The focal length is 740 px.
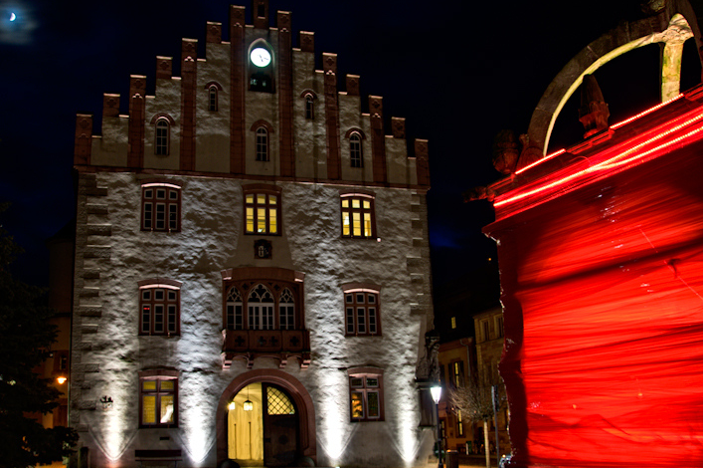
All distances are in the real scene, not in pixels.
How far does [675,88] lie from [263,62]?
22.0m

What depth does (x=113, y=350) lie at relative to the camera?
23.4 metres

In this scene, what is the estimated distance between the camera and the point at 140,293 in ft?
79.2

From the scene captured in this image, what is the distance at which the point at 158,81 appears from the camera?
25.9 metres

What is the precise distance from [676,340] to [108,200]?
22267 mm

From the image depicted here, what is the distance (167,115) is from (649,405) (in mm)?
22864

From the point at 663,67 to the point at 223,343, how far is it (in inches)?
761

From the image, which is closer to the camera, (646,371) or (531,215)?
(646,371)

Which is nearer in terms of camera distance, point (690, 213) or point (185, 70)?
point (690, 213)

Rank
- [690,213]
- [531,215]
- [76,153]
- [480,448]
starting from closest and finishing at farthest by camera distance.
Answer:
[690,213]
[531,215]
[76,153]
[480,448]

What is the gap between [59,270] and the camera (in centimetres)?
3707

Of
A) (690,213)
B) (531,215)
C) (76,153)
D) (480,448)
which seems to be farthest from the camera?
(480,448)

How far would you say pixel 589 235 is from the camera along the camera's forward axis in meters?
5.95

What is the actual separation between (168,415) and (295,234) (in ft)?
24.4

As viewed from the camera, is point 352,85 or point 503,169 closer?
point 503,169

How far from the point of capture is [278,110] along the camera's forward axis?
2694 centimetres

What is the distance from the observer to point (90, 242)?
79.4 ft

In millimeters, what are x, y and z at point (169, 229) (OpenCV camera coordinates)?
(-6186, -153, 24881)

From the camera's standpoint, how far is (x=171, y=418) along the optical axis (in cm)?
2344

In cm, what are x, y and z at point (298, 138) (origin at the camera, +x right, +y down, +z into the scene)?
(-193, -346, 2689)

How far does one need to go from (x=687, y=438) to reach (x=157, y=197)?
874 inches

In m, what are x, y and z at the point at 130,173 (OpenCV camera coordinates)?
(-7.55, -2.06, 25.04)

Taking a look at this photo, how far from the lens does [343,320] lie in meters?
25.6
